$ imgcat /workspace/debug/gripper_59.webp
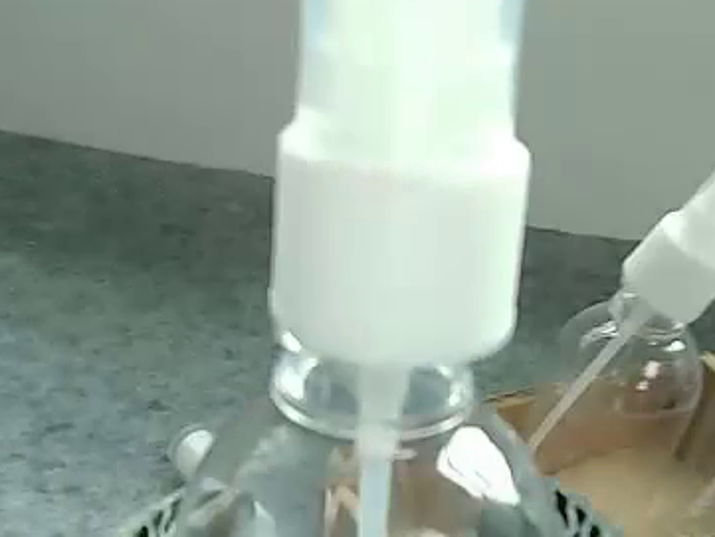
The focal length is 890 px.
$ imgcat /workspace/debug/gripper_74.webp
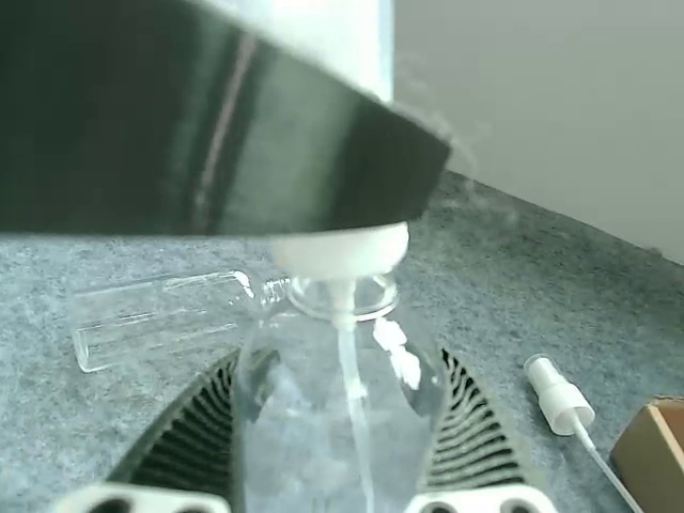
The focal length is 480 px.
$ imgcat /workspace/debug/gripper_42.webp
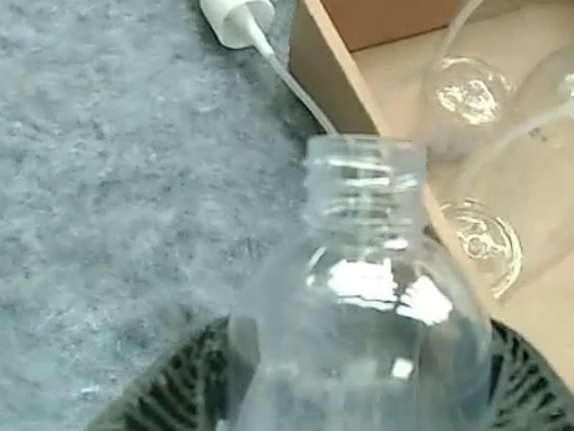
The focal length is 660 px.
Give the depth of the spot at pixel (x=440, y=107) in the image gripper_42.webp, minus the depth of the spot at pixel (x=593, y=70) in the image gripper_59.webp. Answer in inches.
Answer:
-7 inches
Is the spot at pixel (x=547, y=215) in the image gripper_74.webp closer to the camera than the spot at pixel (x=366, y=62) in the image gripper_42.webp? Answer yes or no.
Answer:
No
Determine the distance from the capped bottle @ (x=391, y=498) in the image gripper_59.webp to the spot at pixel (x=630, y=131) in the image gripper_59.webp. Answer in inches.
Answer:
About 16 inches
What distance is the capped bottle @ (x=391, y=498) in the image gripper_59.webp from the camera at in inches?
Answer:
About 3 inches
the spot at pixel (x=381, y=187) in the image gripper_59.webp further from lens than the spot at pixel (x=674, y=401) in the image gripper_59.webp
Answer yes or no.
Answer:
No
